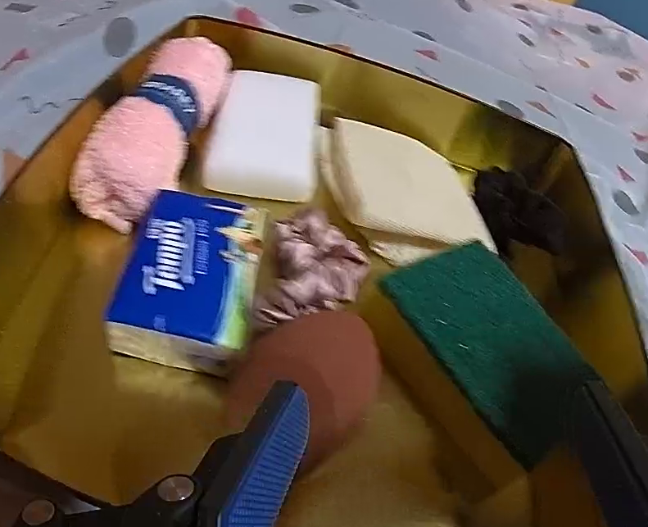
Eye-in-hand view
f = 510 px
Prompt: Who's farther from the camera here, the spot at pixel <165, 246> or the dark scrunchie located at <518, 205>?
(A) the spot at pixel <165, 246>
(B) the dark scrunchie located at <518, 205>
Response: (B)

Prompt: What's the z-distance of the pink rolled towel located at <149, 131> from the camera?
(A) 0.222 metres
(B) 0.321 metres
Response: (A)

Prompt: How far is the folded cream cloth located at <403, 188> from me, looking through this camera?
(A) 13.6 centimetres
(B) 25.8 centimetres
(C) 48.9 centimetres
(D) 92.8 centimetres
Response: (B)

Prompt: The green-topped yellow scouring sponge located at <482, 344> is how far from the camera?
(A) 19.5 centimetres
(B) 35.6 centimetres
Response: (A)

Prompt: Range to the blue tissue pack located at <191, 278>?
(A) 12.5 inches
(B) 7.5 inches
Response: (B)

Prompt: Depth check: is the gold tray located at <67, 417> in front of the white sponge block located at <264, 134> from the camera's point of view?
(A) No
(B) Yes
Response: (B)

